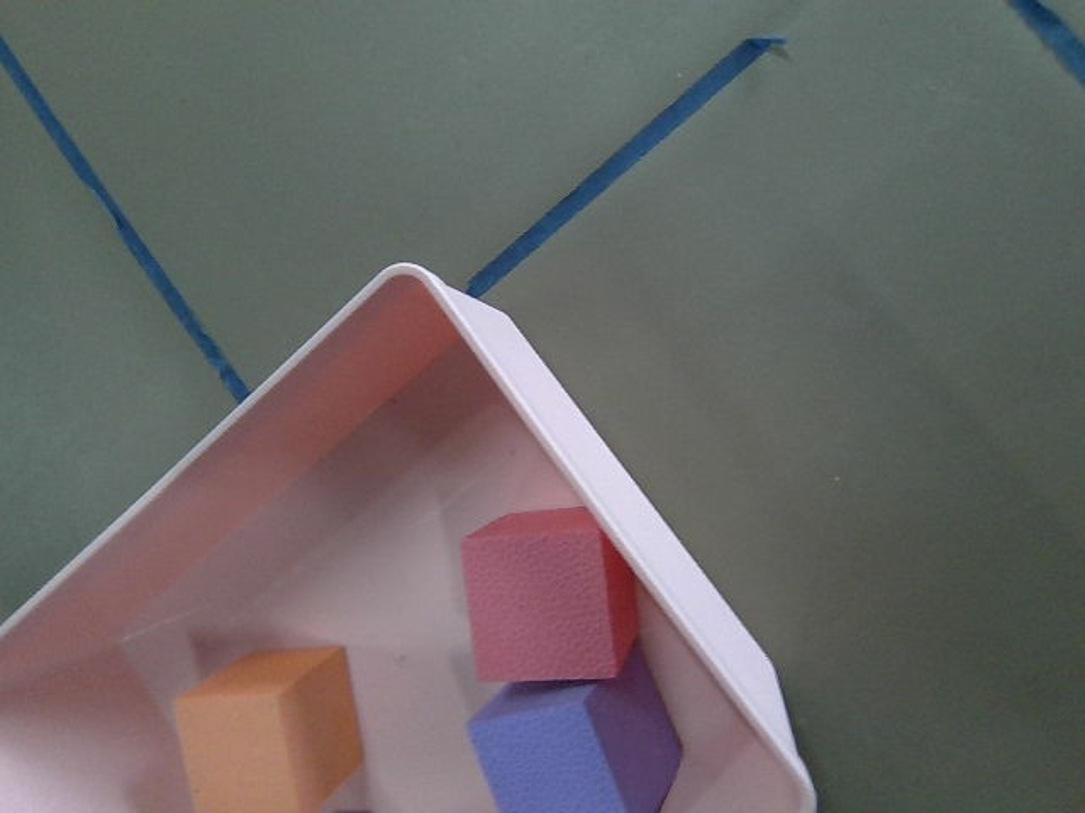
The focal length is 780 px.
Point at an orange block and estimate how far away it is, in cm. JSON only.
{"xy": [268, 727], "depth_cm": 36.1}
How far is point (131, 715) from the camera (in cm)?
43.9
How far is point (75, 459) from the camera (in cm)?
46.0
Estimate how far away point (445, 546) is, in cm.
39.8
